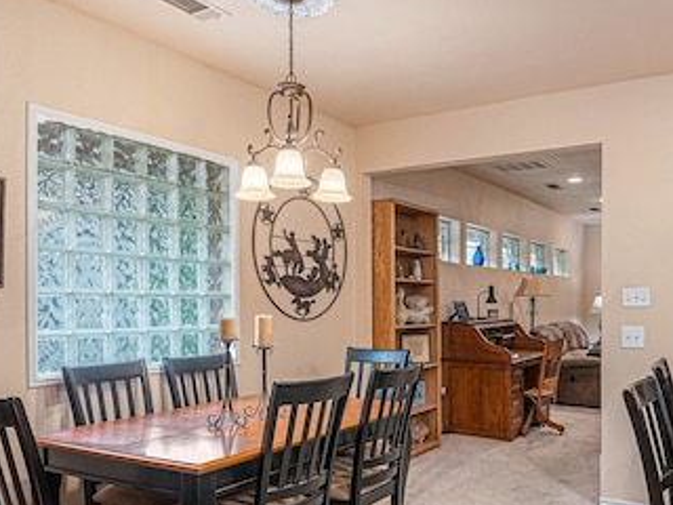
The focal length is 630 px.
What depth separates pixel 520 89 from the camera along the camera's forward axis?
3.90 m

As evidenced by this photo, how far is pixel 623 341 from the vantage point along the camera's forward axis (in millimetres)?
3579

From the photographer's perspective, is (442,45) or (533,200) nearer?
(442,45)

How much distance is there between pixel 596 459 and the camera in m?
4.61

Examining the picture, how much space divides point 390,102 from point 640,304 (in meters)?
2.06

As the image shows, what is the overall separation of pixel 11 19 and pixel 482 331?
4.41m

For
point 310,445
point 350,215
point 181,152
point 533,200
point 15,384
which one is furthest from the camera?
point 533,200

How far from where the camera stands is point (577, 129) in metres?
3.85

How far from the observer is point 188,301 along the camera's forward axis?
3.57 m

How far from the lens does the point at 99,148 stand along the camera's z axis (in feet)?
10.6

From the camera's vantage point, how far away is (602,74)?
3.59 meters

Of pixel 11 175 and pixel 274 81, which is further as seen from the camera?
pixel 274 81

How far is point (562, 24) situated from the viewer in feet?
9.72

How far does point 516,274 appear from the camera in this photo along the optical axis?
7.69 m

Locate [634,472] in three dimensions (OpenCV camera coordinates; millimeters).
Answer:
(1764, 1303, 3454)

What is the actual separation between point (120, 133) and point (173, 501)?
1790 mm

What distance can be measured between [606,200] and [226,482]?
2760 mm

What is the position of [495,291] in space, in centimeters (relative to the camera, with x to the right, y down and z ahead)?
(185, 46, 708)

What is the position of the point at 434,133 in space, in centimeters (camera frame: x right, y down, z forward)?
(72, -84, 450)

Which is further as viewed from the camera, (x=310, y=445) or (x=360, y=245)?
(x=360, y=245)

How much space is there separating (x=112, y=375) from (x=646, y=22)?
2975 millimetres

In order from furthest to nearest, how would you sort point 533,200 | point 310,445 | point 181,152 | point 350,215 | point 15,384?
point 533,200
point 350,215
point 181,152
point 15,384
point 310,445

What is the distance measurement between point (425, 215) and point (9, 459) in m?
4.15
